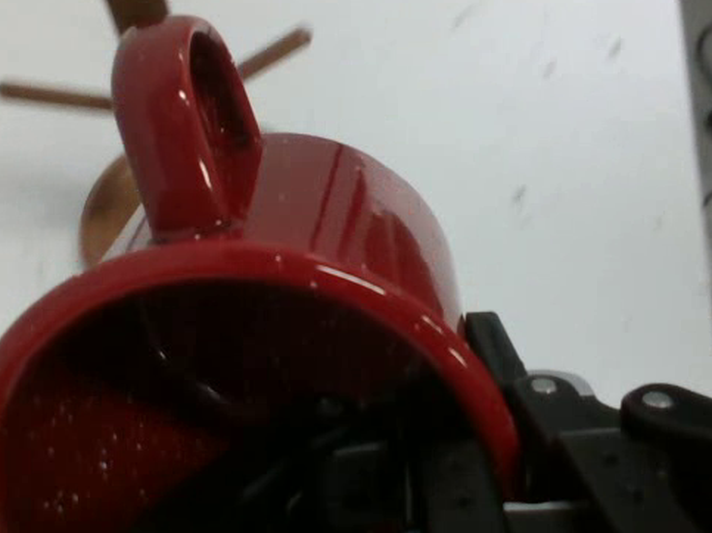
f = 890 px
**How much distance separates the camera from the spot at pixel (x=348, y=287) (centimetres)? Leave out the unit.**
13.0

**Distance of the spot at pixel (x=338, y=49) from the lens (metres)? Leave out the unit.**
0.605

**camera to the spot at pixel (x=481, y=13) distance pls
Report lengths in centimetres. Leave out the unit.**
62.2

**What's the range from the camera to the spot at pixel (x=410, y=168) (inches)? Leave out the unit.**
22.3

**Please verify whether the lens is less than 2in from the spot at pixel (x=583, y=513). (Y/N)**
N.

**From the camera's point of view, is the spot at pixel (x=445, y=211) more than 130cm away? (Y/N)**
N.

